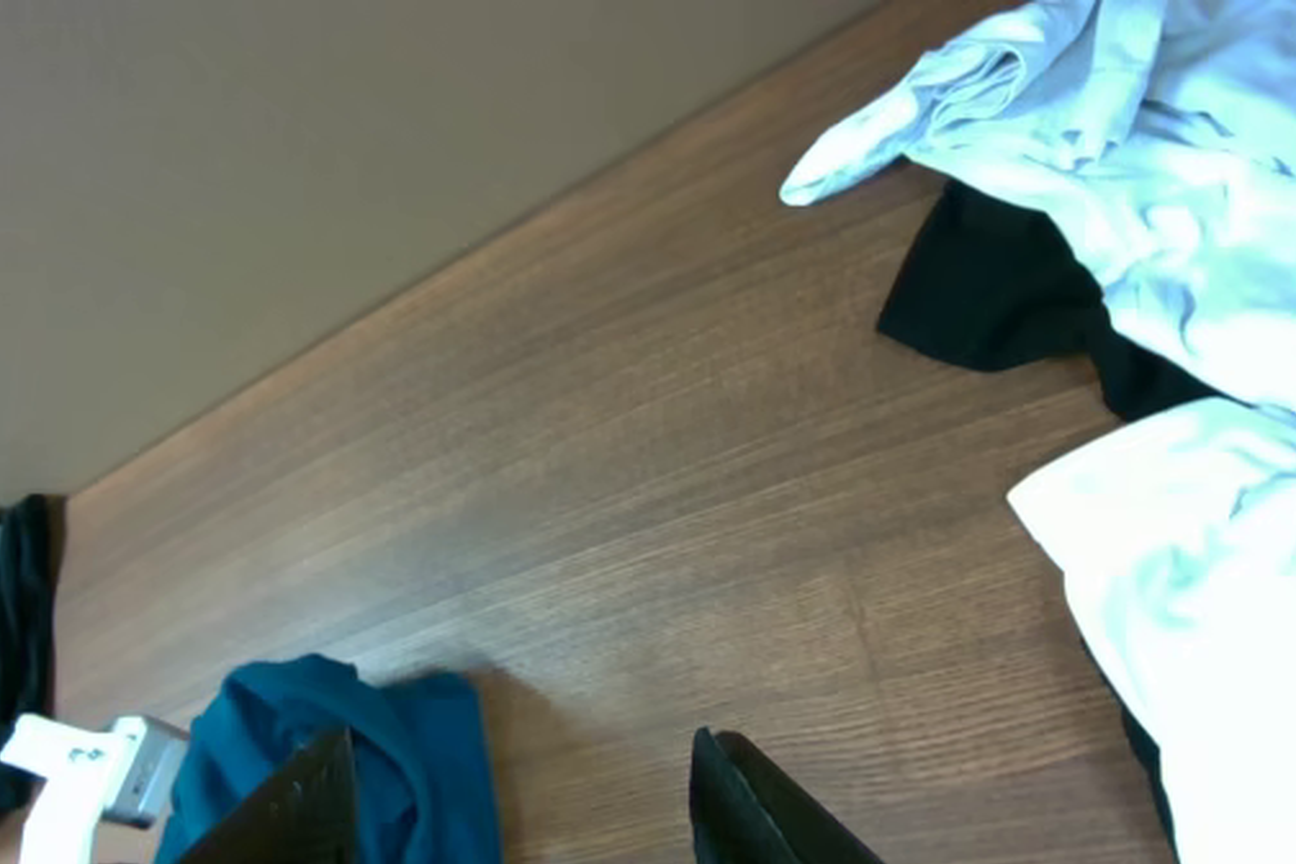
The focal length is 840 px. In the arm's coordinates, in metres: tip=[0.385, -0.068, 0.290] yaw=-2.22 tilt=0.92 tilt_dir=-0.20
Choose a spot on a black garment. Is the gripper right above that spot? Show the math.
Black garment: pixel (993, 307)
Going straight down, the gripper lands at: (909, 782)
Gap right in the image: about 0.065 m
Gap up in the image: about 0.196 m
Image right, in the arm's axes = (cos(yaw), sin(yaw)) = (cos(-2.22), sin(-2.22)) = (-0.605, -0.797)
Image up, in the arm's axes = (-sin(yaw), cos(yaw)) = (0.797, -0.605)
Move = gap right * image right + gap up * image up = 0.065 * (-0.605, -0.797) + 0.196 * (0.797, -0.605) = (0.117, -0.170) m
New position = tip + move = (0.385, -0.068) + (0.117, -0.170) = (0.502, -0.238) m
Length of the move = sqrt(0.117^2 + (-0.170)^2) = 0.206 m
Lined up (within 0.02 m)? 0.206 >= 0.02, so no
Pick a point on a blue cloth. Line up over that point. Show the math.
Blue cloth: pixel (428, 813)
Going straight down, the gripper lands at: (909, 782)
Gap right in the image: about -0.212 m
Gap up in the image: about -0.015 m
Image right, in the arm's axes = (cos(yaw), sin(yaw)) = (cos(-2.22), sin(-2.22)) = (-0.605, -0.797)
Image up, in the arm's axes = (-sin(yaw), cos(yaw)) = (0.797, -0.605)
Move = gap right * image right + gap up * image up = -0.212 * (-0.605, -0.797) + (-0.015) * (0.797, -0.605) = (0.116, 0.178) m
New position = tip + move = (0.385, -0.068) + (0.116, 0.178) = (0.501, 0.110) m
Length of the move = sqrt(0.116^2 + 0.178^2) = 0.212 m
Lined up before the move (within 0.02 m)? 0.212 >= 0.02, so no
